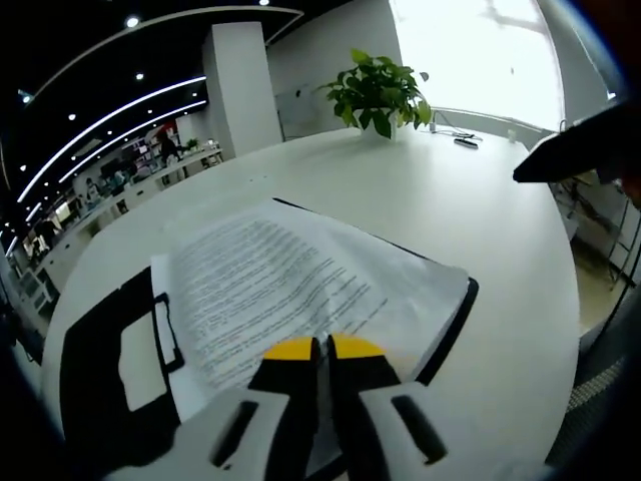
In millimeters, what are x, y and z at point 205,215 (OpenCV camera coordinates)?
(-215, -45, 344)

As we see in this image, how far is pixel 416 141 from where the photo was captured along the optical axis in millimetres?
663

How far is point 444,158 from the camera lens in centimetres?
45.0

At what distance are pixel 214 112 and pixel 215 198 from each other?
2804 mm

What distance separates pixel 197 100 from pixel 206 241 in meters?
7.11

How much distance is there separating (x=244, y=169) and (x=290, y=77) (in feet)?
10.46

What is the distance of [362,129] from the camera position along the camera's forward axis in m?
0.64

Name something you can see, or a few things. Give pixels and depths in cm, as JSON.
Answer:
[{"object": "paper", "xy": [291, 282], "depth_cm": 16.1}]

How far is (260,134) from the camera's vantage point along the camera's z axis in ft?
8.28

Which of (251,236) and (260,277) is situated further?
(251,236)

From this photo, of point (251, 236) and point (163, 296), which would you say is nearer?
point (163, 296)

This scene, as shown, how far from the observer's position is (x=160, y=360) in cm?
10.6

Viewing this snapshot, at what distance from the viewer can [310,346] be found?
92 millimetres

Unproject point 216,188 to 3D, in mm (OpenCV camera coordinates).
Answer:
(-276, -134, 491)

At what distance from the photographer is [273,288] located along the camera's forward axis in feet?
0.52

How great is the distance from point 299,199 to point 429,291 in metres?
0.24

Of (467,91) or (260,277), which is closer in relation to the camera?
(260,277)

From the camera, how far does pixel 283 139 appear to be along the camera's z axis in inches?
133.92
